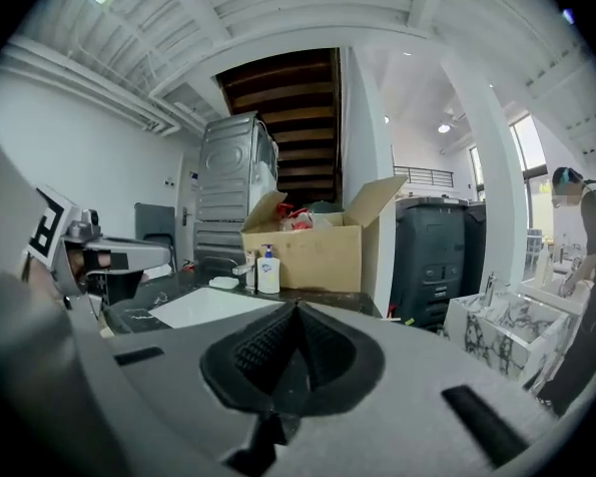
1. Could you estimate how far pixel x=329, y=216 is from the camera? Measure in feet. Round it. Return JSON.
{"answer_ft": 4}
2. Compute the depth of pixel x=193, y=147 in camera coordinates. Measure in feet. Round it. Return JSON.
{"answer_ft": 8}
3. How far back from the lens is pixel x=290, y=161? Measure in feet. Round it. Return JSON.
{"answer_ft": 7}
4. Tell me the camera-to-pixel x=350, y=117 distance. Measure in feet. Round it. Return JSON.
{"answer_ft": 4}
